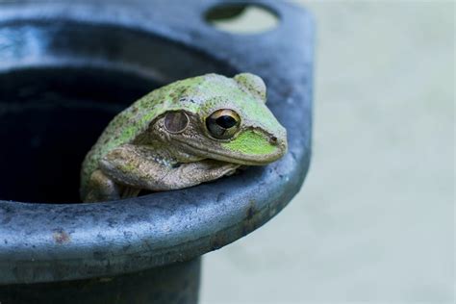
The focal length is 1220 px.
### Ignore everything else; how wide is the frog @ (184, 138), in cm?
2.9 cm wide.

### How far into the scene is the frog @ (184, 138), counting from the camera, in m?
0.339 m.

